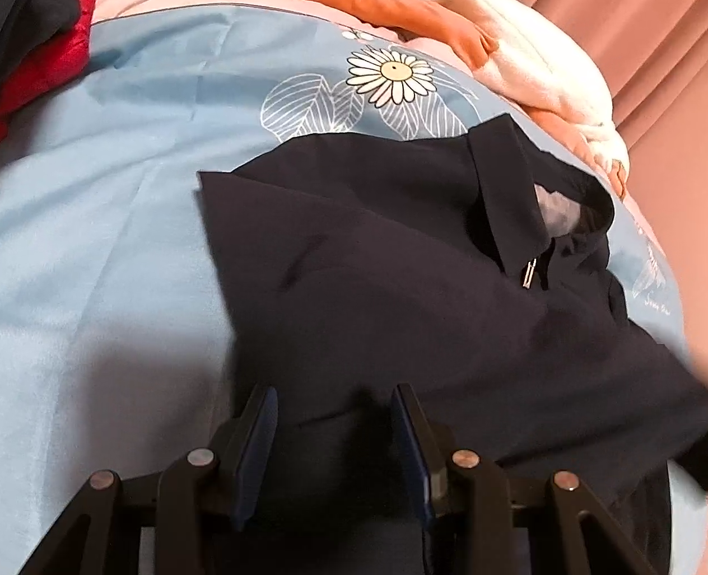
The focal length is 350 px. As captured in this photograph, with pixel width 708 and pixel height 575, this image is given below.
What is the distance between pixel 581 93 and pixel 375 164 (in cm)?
44.9

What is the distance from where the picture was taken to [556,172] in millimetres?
274

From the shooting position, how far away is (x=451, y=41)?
0.345 metres

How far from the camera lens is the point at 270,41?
218 millimetres

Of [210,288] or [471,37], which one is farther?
[471,37]

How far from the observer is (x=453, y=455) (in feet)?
0.257

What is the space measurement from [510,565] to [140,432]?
145mm

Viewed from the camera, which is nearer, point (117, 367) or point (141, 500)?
point (141, 500)

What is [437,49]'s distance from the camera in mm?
320

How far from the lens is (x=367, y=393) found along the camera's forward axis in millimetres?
140

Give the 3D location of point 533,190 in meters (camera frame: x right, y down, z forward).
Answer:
(0.138, -0.076, 0.231)

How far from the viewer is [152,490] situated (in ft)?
0.209

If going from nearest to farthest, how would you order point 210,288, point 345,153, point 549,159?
1. point 210,288
2. point 345,153
3. point 549,159

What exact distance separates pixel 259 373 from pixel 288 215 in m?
0.080

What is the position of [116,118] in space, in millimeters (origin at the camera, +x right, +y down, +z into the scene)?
(-171, -128, 184)

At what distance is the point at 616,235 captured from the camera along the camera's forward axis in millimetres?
345

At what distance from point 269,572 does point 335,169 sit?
0.229 metres

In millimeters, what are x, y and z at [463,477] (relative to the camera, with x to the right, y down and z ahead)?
(26, 44, 69)

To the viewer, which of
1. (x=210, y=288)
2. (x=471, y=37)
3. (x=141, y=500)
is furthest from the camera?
(x=471, y=37)

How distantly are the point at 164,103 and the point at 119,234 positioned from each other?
12.6 centimetres

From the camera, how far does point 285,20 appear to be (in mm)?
222

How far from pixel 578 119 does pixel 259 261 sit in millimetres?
562

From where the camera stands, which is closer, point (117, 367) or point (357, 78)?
point (117, 367)
